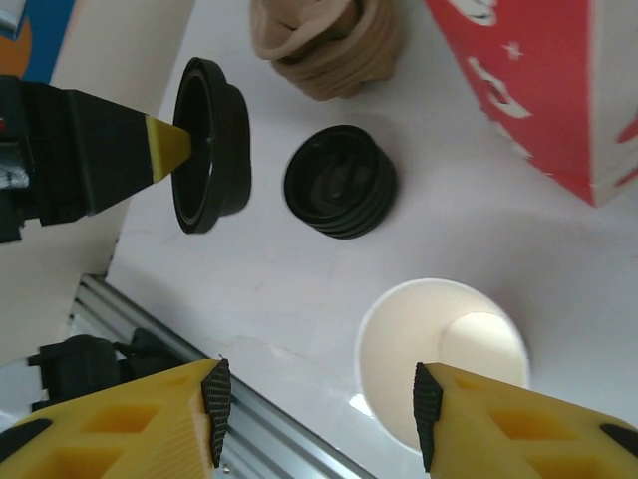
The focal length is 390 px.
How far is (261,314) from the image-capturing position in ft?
1.356

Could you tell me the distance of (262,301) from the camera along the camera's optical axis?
1.365 ft

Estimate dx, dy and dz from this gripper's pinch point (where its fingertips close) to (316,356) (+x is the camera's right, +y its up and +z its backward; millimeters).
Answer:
(-2, -75, -270)

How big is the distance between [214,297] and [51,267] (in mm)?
351

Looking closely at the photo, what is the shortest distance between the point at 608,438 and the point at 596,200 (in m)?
0.229

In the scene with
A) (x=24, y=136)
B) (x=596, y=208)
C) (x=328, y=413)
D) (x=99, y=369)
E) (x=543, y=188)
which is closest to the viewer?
(x=24, y=136)

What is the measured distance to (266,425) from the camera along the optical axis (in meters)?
0.384

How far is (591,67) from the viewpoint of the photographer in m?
0.113

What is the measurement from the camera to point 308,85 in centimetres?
34.3

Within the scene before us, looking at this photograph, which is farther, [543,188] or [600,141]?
[543,188]

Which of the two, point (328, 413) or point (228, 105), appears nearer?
point (228, 105)

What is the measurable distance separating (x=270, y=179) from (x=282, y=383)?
21.9 cm

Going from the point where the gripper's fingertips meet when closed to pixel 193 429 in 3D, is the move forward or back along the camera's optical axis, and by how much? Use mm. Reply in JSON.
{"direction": "back", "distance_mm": 23}

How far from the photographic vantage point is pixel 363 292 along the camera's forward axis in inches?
13.72

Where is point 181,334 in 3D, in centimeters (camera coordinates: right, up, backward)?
(-16.8, -11.9, -48.6)

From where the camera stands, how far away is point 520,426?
0.072 meters

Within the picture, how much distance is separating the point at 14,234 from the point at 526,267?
29.9 cm

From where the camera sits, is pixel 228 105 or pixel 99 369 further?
pixel 99 369

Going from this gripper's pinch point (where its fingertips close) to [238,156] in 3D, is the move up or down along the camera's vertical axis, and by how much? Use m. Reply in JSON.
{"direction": "up", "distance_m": 0.074}

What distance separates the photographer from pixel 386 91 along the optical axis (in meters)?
0.373

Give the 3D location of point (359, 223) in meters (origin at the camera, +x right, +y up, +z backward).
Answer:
(0.034, 0.013, -0.320)

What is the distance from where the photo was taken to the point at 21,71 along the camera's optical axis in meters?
0.541

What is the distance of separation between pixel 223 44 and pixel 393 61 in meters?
0.290

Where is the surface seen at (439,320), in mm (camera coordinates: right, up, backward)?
(89, -59, -284)

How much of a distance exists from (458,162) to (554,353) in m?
0.158

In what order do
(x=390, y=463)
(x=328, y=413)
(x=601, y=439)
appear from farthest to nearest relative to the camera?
(x=328, y=413) > (x=390, y=463) > (x=601, y=439)

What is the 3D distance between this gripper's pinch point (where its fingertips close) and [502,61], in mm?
139
